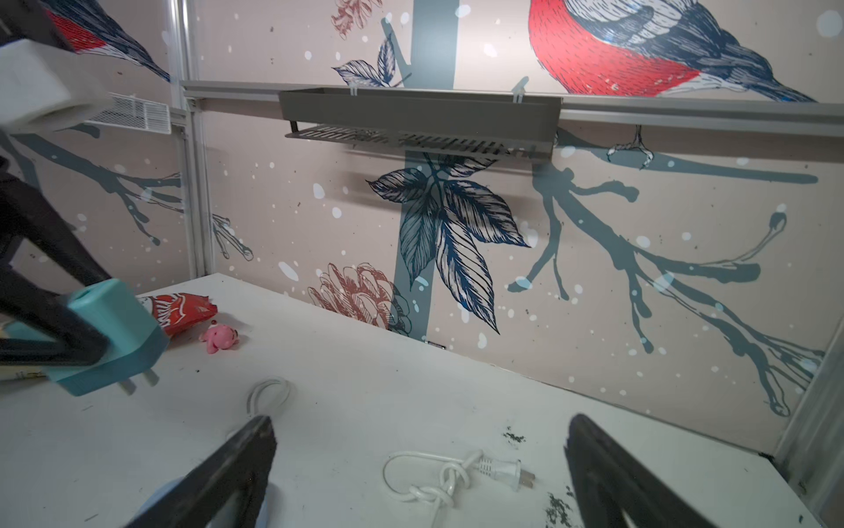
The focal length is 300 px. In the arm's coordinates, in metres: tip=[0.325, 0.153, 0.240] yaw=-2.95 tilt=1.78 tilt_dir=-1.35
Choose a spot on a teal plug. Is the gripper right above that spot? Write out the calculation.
Teal plug: at (103, 303)
Where the gripper would land: below the picture
Error right in the picture ≈ -0.157 m
Error up in the picture ≈ 0.060 m
Picture right, in the arm's axes = (cos(yaw), sin(yaw)) = (cos(-2.95), sin(-2.95)) = (-0.982, -0.190)
Picture up, in the arm's axes = (-sin(yaw), cos(yaw)) = (0.190, -0.982)
Move = error right · picture right + error up · picture up = -0.157 · (-0.982, -0.190) + 0.060 · (0.190, -0.982) = (0.166, -0.029) m
Target = tip + move = (0.325, 0.153) + (0.166, -0.029) = (0.491, 0.124) m
Length of the move = √(0.166² + (-0.029)²) = 0.169 m
Lined up (within 0.02 m)? 0.169 ≥ 0.02, so no
